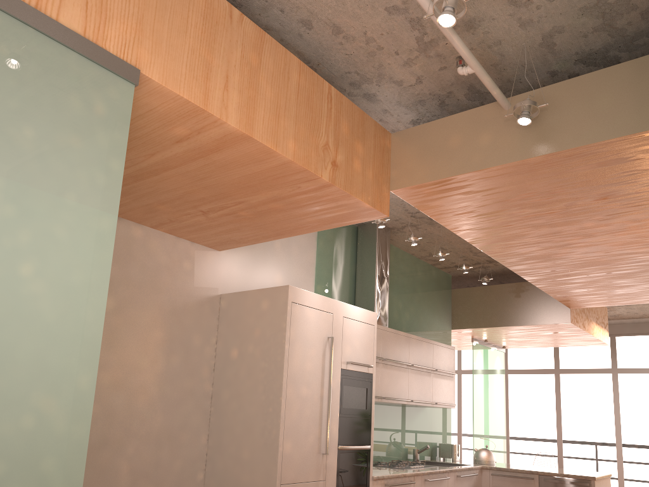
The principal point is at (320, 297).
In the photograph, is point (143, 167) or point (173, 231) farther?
point (173, 231)

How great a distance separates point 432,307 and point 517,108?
440 centimetres

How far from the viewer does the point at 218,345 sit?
4.37 metres

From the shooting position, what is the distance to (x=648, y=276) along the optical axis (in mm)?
5238

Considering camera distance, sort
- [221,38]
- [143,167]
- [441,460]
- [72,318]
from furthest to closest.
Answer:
[441,460], [143,167], [221,38], [72,318]

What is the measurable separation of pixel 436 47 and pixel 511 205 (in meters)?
1.16

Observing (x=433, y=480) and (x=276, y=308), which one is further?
(x=433, y=480)

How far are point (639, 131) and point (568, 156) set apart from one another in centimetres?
36

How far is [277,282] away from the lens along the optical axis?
5006 millimetres

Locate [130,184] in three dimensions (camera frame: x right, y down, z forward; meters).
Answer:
(-1.09, -0.65, 3.22)

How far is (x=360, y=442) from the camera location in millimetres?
4561

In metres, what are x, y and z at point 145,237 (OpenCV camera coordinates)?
(-1.24, -0.43, 3.95)

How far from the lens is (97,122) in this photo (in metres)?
1.97

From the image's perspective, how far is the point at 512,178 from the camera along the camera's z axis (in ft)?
10.8

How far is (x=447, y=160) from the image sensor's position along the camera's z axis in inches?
132

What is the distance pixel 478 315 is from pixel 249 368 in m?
4.36

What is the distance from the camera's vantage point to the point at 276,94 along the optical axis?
2758mm

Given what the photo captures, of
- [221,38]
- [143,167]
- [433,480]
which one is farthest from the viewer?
[433,480]

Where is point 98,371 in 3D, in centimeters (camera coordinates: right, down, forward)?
(-142, 47, 358)

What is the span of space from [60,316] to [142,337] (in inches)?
82.8

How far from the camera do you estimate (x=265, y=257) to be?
16.1ft

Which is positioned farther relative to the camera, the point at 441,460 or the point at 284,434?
the point at 441,460

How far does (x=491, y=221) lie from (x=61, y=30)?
9.89 feet
